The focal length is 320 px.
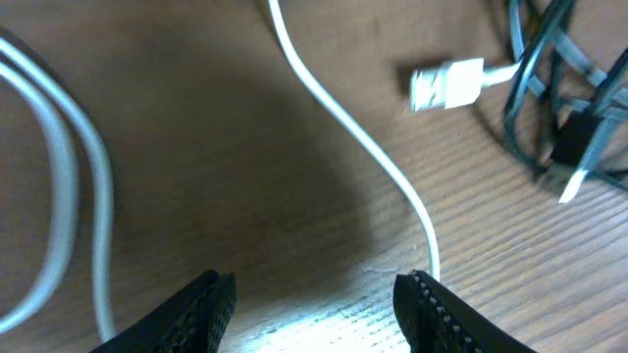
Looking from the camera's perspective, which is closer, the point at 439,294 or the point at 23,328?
the point at 439,294

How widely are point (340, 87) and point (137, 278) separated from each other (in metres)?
0.096

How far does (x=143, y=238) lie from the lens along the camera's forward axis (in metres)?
0.105

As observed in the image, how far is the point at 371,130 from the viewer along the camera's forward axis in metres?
0.120

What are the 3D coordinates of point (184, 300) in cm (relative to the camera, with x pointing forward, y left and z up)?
(7.1, 2.9, -2.8)

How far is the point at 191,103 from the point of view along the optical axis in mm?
109

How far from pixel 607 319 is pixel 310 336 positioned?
13.3 cm

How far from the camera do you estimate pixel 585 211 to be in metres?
0.138

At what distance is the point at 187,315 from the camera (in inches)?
2.64

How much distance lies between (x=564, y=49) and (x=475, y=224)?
0.085m

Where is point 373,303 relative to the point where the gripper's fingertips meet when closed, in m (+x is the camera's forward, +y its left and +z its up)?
(0.024, -0.022, -0.014)

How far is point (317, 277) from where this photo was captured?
0.116 meters

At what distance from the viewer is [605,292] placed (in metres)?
0.140

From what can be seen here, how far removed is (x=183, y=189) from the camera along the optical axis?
0.354ft

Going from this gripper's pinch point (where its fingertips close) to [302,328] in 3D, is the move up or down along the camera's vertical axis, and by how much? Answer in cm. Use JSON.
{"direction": "down", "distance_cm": 2.1}

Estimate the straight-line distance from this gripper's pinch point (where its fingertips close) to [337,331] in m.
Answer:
0.033

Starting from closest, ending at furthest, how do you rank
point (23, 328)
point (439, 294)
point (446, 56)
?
point (439, 294) → point (23, 328) → point (446, 56)

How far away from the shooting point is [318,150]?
0.117 m

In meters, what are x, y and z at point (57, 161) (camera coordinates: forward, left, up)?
(0.101, 0.083, 0.005)

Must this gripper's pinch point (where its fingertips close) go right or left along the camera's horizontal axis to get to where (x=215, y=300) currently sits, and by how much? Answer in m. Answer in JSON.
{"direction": "left", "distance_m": 0.023}

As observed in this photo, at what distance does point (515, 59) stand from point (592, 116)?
3.7 cm

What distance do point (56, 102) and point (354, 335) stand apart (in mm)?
129

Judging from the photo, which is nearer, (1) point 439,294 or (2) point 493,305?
(1) point 439,294

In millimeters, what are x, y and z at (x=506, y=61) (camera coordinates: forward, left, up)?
(132, -79, 48)

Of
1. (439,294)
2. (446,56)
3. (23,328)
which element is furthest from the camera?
(446,56)

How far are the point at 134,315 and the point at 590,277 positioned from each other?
0.183 metres

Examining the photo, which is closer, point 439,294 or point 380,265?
point 439,294
